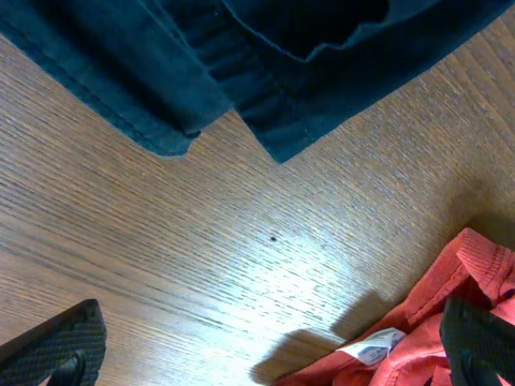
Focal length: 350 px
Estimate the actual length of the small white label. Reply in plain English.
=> Somewhere around 3.3 cm.
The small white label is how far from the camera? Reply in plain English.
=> Somewhere near 20.3 cm.
